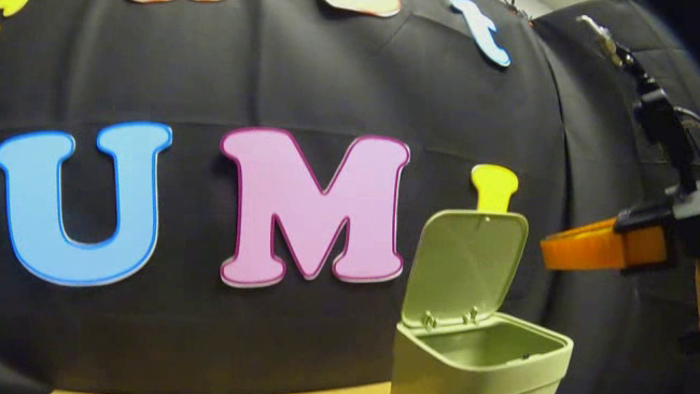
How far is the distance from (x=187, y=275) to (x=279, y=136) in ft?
1.10

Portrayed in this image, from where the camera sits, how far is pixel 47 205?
1.424ft

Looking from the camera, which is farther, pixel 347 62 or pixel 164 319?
pixel 347 62

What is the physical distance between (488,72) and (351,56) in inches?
15.64

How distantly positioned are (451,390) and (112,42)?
82.2 cm

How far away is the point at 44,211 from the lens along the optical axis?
43.1 cm

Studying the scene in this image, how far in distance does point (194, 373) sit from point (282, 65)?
72.9 centimetres

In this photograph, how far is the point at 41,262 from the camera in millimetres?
424

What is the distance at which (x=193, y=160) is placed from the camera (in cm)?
56.0

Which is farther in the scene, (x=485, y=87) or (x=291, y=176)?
(x=485, y=87)

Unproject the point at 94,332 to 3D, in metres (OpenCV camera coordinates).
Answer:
(-0.487, 0.287, 0.484)

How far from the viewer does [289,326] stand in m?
0.63

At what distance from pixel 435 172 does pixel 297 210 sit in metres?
0.32

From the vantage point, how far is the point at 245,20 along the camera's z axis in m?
0.60

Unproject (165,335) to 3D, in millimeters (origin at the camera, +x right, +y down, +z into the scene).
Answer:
(-345, 297, 539)

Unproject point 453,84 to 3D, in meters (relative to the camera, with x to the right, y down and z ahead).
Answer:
(0.267, -0.311, 0.777)

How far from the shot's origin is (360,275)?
67.3 centimetres

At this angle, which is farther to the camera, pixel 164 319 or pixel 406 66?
pixel 406 66

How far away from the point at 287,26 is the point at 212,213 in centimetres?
46.1

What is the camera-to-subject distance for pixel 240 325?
1.943ft

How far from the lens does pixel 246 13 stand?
1.958 feet
